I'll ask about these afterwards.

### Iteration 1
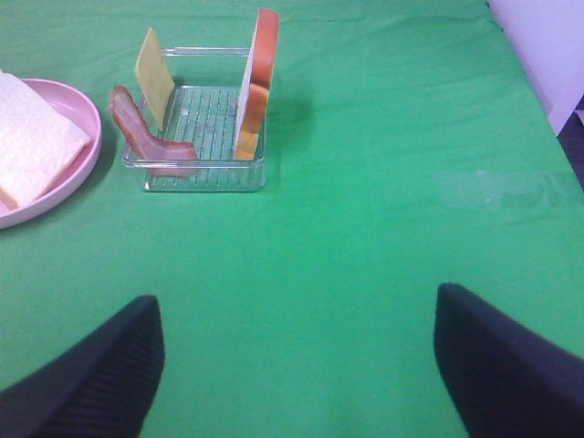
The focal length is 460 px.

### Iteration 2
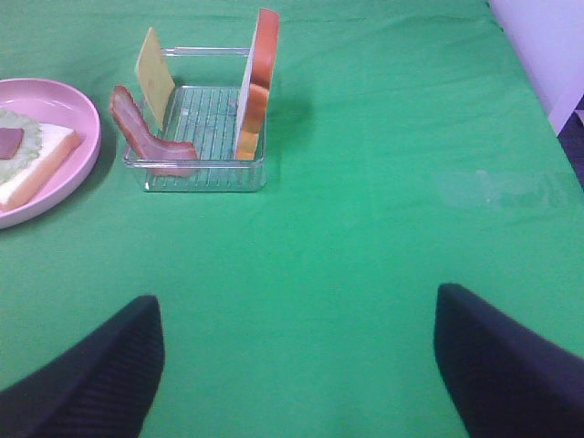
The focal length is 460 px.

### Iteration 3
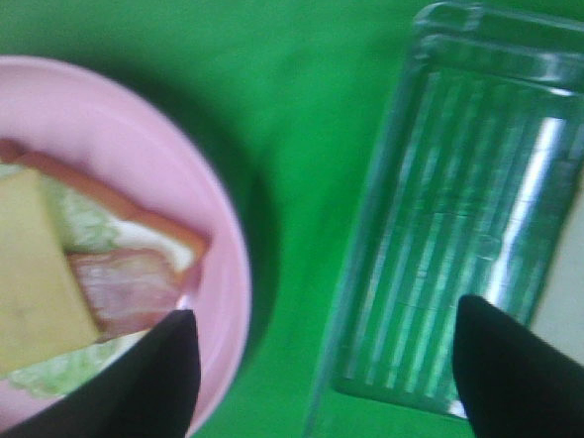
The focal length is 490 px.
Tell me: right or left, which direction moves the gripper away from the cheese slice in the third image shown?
right
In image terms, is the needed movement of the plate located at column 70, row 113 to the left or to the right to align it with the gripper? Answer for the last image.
right
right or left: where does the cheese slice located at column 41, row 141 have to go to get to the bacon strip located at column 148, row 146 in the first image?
right
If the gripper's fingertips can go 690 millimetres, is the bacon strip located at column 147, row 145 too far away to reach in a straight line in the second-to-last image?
No.
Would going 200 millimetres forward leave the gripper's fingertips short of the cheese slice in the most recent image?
No.
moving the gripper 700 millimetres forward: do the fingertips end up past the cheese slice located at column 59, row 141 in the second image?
Yes.
